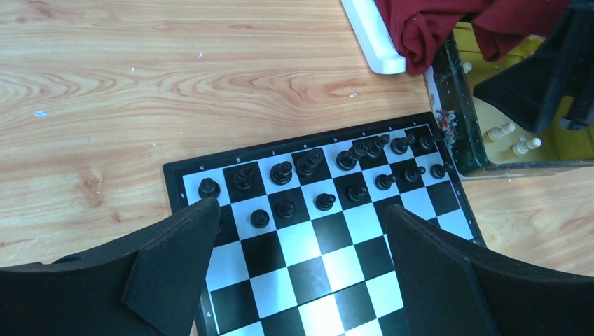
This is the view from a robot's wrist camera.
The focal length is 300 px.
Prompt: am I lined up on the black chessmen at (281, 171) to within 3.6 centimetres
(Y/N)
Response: N

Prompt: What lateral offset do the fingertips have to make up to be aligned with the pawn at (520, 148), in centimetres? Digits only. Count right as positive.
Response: +25.8

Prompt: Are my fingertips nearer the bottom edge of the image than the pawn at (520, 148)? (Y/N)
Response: Y

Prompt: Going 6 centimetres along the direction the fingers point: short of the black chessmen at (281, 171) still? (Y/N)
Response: Y

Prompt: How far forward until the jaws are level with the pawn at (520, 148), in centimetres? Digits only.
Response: 17.3

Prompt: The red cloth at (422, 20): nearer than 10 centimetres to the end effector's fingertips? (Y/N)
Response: N

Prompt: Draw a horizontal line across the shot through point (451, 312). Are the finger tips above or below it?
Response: above

